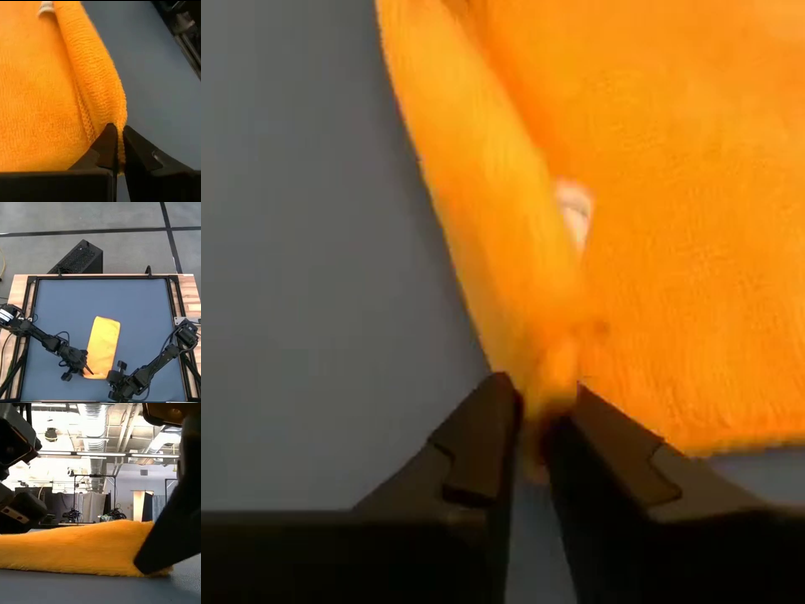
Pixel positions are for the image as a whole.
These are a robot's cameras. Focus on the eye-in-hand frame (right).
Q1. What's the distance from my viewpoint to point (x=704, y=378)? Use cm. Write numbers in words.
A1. Eleven centimetres

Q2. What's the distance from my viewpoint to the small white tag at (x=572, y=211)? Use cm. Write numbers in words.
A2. Thirteen centimetres

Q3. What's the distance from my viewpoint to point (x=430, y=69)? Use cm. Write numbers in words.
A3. Thirteen centimetres

